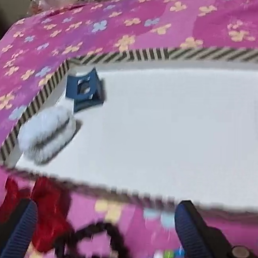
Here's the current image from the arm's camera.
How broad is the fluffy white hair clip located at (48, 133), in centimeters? approximately 6 centimeters
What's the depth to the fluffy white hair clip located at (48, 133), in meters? approximately 0.30 meters
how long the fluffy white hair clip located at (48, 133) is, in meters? approximately 0.09 meters
